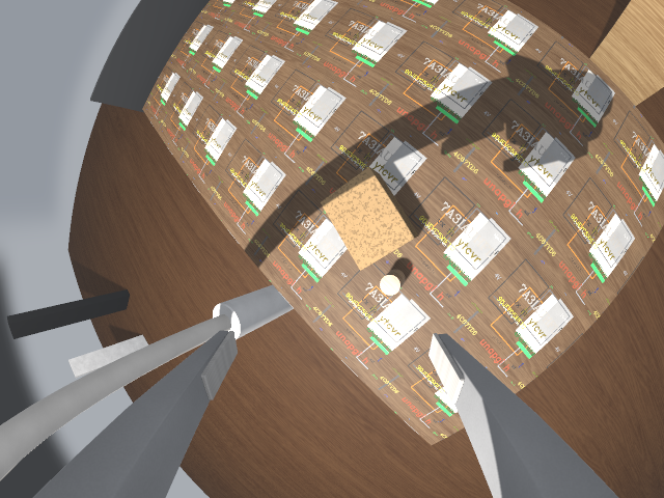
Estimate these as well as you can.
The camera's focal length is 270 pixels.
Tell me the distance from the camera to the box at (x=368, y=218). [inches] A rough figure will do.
About 14in from the camera.
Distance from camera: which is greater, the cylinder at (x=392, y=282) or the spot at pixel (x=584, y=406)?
It's the spot at pixel (x=584, y=406).
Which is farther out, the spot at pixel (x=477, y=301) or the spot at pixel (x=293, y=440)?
I think the spot at pixel (x=293, y=440).
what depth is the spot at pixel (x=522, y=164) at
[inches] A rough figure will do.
Close to 13in.
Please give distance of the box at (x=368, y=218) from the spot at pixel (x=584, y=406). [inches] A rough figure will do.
Somewhere around 66in.
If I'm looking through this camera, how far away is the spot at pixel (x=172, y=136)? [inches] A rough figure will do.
About 24in.
